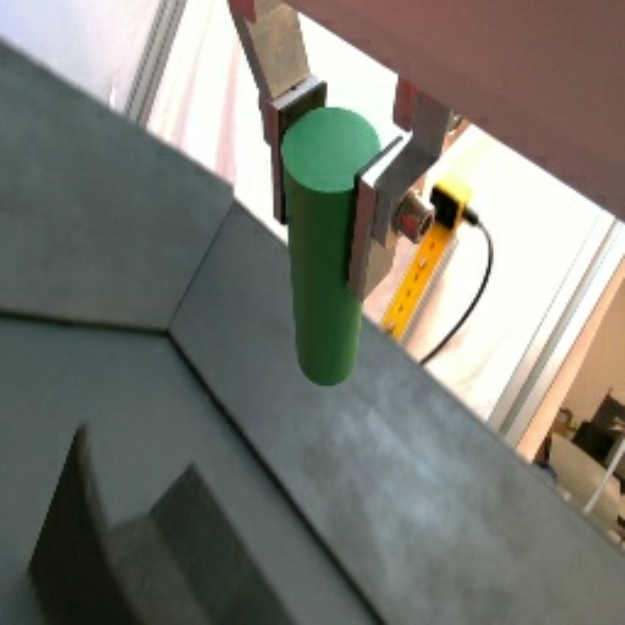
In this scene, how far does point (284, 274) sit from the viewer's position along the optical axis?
54.8 cm

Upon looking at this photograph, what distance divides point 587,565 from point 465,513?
0.110 metres

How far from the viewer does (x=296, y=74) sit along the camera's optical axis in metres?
0.128

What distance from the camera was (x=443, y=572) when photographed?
350 mm

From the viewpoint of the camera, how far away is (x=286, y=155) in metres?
0.122

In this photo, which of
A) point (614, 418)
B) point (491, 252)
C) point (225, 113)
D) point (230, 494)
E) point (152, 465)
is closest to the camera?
point (152, 465)

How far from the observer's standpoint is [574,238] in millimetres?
483

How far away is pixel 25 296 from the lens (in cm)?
36.3

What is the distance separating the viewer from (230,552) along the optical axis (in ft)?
0.856

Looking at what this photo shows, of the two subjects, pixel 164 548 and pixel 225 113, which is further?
pixel 225 113

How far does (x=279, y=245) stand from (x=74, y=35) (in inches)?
25.55

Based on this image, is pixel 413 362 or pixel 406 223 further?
pixel 413 362

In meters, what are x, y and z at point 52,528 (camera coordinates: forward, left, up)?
(0.205, 0.137, -0.087)

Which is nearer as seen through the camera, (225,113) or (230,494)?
(230,494)

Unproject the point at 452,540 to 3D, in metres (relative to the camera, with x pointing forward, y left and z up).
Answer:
(0.364, -0.142, -0.163)

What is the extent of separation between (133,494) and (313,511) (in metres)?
0.171

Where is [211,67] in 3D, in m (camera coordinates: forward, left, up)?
(0.861, 0.213, 0.422)

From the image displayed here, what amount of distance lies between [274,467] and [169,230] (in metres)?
0.282

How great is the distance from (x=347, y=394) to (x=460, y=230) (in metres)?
0.273

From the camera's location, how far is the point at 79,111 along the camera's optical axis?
0.429 m

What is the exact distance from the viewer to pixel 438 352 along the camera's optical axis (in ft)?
1.813

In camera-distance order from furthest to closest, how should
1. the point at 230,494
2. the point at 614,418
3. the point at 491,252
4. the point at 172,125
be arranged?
the point at 614,418
the point at 172,125
the point at 491,252
the point at 230,494

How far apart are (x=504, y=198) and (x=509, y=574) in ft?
1.196
